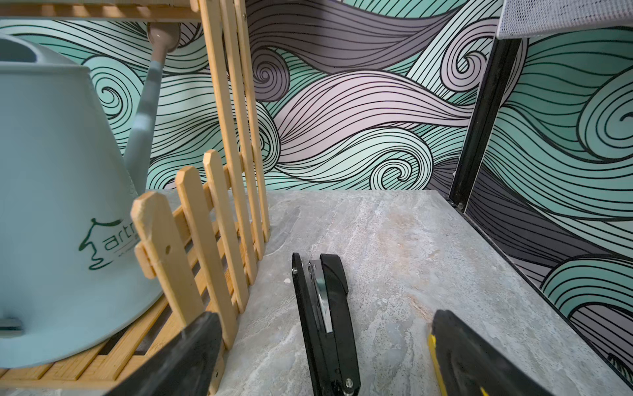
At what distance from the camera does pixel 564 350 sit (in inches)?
8.64

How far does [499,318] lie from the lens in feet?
0.808

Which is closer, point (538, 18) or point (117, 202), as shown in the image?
point (117, 202)

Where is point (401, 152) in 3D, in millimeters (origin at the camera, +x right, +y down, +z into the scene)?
(177, -90, 496)

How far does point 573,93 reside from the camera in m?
0.306

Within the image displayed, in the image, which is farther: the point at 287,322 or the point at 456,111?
the point at 456,111

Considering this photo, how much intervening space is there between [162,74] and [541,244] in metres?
0.643

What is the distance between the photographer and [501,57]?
39.7cm

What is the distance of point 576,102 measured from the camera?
0.987 ft

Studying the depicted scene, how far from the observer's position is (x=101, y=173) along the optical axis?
0.177 m

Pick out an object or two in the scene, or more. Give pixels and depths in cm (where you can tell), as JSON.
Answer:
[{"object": "black stapler", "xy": [323, 308], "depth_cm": 22.2}, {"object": "big pale blue can", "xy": [58, 205]}]

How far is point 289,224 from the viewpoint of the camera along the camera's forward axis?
38.6 centimetres

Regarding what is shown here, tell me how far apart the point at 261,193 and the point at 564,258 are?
1.457ft

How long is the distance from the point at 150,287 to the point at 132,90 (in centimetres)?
43.2

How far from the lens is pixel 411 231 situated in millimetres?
373

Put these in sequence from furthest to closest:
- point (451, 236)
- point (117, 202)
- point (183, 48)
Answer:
point (183, 48), point (451, 236), point (117, 202)

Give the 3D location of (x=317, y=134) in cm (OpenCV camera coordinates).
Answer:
(-1.0, -12.4, 48.5)

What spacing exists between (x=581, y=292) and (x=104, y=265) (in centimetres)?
54.8
